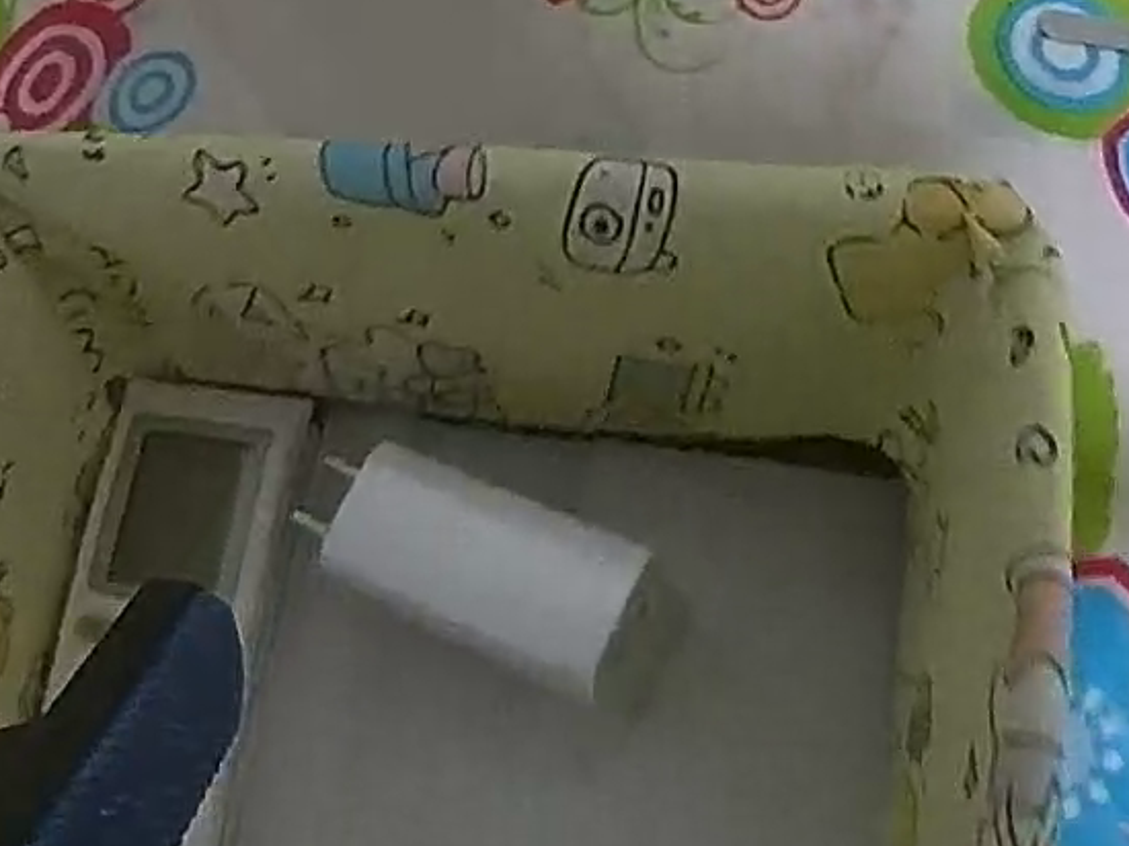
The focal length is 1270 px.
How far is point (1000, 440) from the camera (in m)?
0.18
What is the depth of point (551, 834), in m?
0.23
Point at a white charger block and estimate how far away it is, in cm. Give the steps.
Location: (536, 590)
Edge pixels: (470, 650), (535, 501)
Apparent size = sqrt((535 - 470)^2 + (650 - 501)^2) = 163 px
Physical size ≈ 2.8 cm
Distance from the camera = focal length * physical size / apparent size = 1270 * 2.8 / 163 = 21.8 cm
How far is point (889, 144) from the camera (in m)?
0.31
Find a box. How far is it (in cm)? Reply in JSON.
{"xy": [719, 302], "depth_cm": 20.3}
